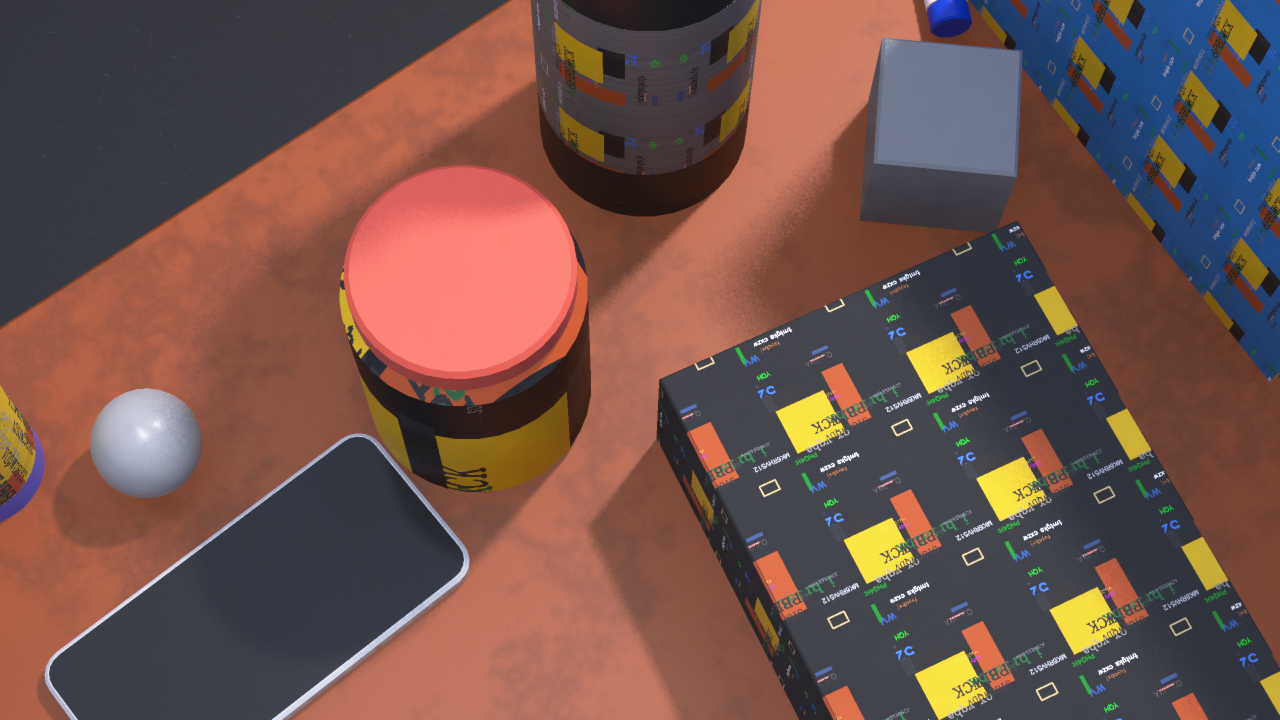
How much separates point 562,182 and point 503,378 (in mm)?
177

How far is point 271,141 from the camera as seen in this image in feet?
5.34

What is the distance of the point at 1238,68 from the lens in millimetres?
794

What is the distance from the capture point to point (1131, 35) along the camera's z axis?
852 millimetres

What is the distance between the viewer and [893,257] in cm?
92.1

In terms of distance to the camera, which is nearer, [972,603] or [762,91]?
[972,603]

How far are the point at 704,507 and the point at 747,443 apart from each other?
0.04m

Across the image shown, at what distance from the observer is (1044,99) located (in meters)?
0.95

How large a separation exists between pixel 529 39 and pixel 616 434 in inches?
7.27

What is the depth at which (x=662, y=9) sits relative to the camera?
30.23 inches

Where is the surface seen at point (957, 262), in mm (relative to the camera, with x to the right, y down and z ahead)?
(121, -37, 845)

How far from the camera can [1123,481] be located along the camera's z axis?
814mm

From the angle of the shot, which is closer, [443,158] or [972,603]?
[972,603]

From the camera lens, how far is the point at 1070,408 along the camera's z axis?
824 mm

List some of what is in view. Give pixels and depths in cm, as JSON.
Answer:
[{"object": "phone", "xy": [270, 600], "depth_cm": 85.7}, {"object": "ball", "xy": [146, 443], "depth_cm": 84.5}]

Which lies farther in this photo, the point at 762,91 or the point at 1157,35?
the point at 762,91

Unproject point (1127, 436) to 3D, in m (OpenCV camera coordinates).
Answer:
(0.181, 0.028, 0.820)

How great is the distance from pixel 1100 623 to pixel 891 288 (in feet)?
0.48
